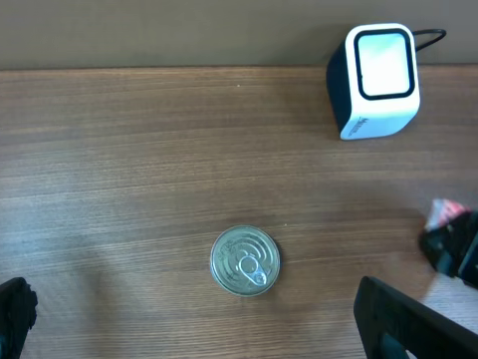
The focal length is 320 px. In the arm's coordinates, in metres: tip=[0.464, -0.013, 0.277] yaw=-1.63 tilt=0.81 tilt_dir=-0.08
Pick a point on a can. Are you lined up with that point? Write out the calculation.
Can: pixel (246, 255)
Spot straight below the gripper: (187, 297)
Gap right in the image ≈ 0.064 m
Gap up in the image ≈ 0.043 m
Image right, in the arm's axes = (cos(yaw), sin(yaw)) = (cos(-1.63), sin(-1.63)) = (-0.059, -0.998)
Image up, in the arm's axes = (-sin(yaw), cos(yaw)) = (0.998, -0.059)
Move = gap right × image right + gap up × image up = 0.064 × (-0.059, -0.998) + 0.043 × (0.998, -0.059) = (0.039, -0.066) m
New position = tip + move = (0.464, -0.013) + (0.039, -0.066) = (0.503, -0.079) m
Length of the move = √(0.039² + (-0.066)²) = 0.077 m
Lined up (within 0.02 m)? 0.077 ≥ 0.02, so no
